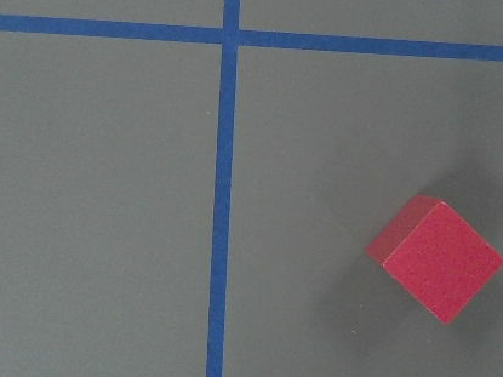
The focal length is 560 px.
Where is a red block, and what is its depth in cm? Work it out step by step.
Position in the image: (428, 247)
Opposite edges: (395, 218), (475, 292)
Size in the image = sqrt((475 - 395)^2 + (292 - 218)^2) = 109 px
True size ≈ 6.3 cm
Distance from the camera = focal length * true size / size in the image = 560 * 6.3 / 109 = 32.4 cm
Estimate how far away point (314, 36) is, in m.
0.355
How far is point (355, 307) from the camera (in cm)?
35.7
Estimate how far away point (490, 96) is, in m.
0.363
